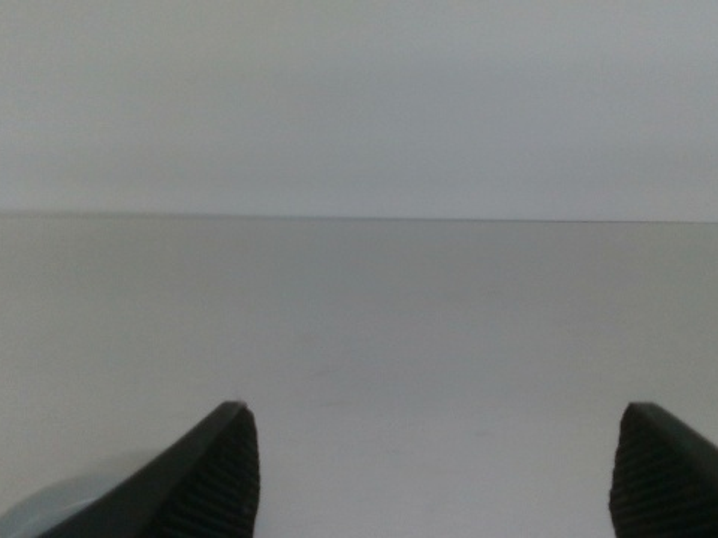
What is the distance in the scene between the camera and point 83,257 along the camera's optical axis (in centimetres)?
67.8

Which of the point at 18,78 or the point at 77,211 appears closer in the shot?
the point at 18,78

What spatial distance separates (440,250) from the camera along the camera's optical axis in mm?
645

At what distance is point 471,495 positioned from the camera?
48.8 centimetres

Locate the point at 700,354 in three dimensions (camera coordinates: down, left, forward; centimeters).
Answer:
(7.0, -27.8, 53.8)

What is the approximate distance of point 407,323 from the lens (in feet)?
1.947

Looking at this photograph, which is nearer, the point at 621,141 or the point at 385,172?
the point at 621,141

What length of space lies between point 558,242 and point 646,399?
0.175 metres

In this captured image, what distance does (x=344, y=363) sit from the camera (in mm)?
575

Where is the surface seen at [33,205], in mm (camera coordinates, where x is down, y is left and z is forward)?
(-66, 334, 723)

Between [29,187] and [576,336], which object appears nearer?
[576,336]

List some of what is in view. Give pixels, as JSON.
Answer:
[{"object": "bowl", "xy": [50, 519]}]

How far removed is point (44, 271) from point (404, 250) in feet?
1.134

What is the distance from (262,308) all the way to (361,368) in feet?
0.368

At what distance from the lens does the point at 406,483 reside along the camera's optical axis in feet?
1.642

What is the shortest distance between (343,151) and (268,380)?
21.2 cm

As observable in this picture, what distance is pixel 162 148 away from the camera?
0.638m

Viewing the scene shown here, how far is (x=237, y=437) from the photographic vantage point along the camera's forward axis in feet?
0.350
